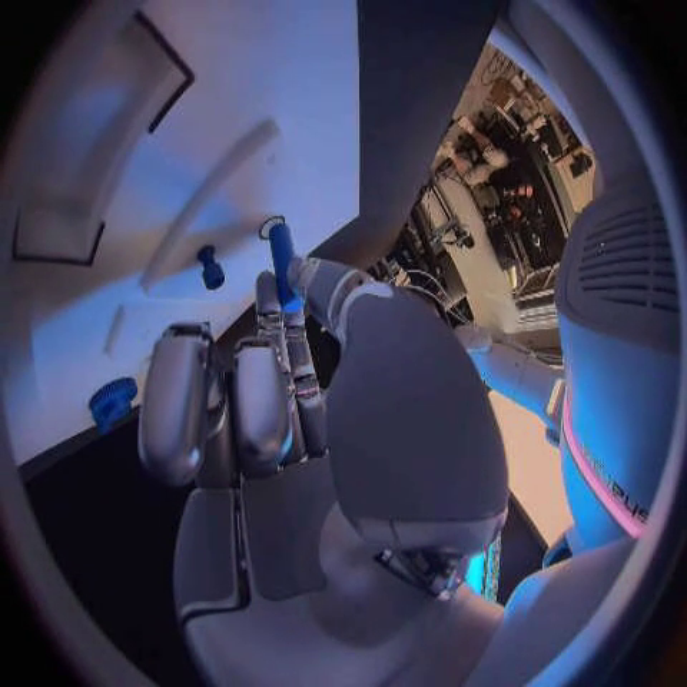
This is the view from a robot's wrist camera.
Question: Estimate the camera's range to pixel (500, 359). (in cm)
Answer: Approximately 37.1 cm.

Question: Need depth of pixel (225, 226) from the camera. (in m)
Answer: Around 0.101 m.

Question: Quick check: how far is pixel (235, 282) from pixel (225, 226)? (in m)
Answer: They're about 0.072 m apart.

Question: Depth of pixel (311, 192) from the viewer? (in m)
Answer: Depth: 0.134 m.

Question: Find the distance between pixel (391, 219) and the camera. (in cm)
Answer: Roughly 32.4 cm from the viewpoint.

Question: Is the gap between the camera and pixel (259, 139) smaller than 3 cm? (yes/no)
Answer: no

